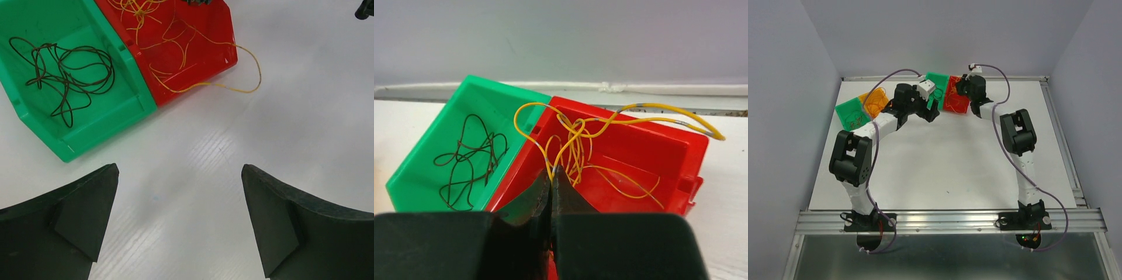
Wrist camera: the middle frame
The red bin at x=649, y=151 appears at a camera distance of 6.8 inches.
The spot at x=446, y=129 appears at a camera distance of 9.6 inches.
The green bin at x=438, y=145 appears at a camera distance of 9.5 inches.
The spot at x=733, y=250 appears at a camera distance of 6.7 inches.
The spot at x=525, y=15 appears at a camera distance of 9.3 inches.
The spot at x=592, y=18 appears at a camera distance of 8.5 inches.
